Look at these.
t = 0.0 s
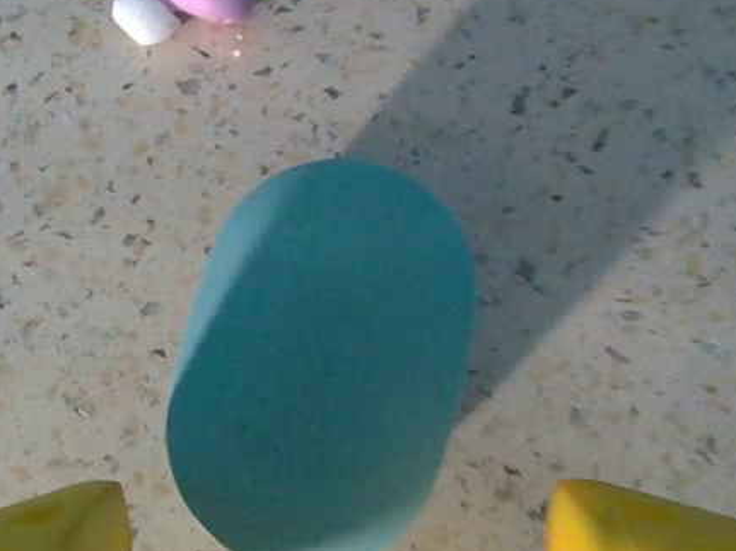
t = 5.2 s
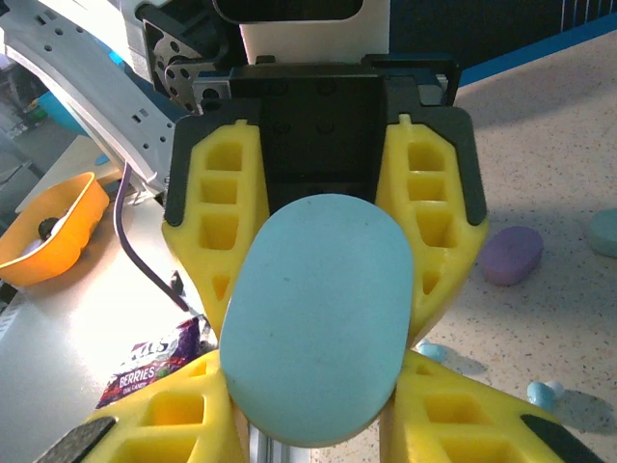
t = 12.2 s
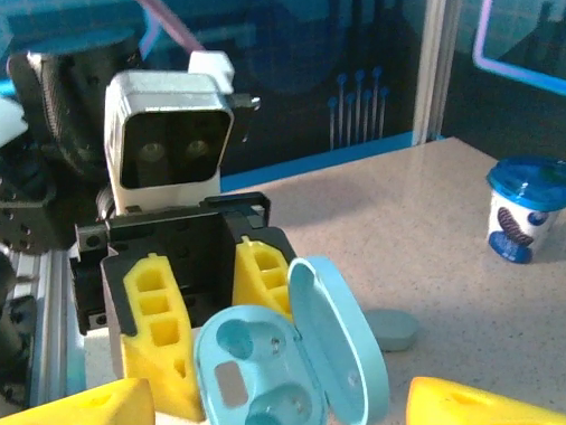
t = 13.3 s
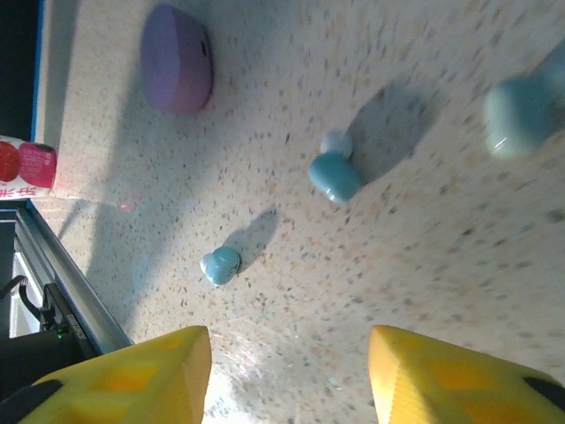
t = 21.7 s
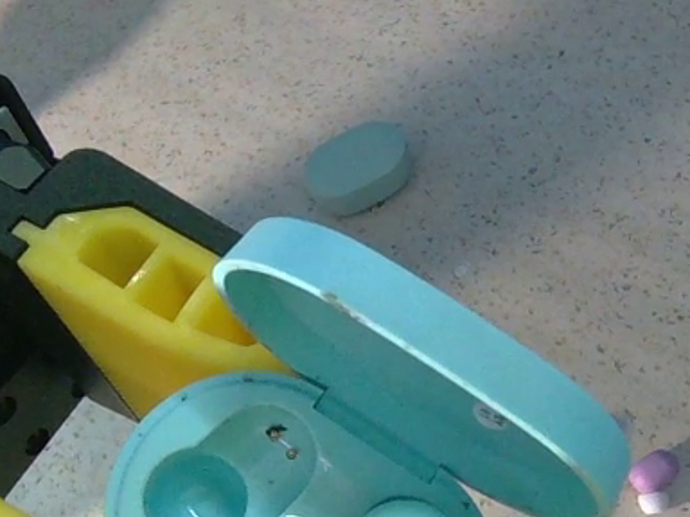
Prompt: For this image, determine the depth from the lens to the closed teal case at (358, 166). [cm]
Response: 38.5

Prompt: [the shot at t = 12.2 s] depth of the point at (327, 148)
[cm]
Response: 86.3

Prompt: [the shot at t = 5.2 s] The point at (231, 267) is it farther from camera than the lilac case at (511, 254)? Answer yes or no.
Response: No.

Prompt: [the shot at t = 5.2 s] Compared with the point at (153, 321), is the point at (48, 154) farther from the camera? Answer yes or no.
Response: Yes.

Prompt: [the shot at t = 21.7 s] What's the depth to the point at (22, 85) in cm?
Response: 53.4

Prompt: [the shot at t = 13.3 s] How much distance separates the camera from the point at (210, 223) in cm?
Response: 20.0

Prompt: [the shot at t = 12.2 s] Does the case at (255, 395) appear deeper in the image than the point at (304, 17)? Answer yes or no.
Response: No.

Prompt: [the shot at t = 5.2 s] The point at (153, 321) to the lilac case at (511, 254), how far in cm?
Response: 41.9

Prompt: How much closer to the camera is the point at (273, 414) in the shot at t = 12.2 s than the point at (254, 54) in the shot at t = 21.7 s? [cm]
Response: 34.7

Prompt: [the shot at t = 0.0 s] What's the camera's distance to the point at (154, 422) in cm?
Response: 11.6

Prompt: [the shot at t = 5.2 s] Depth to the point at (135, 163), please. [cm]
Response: 37.5

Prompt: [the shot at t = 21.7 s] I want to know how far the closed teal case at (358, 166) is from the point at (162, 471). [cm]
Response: 29.8

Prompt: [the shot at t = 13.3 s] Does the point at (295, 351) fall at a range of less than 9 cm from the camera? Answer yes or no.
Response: No.

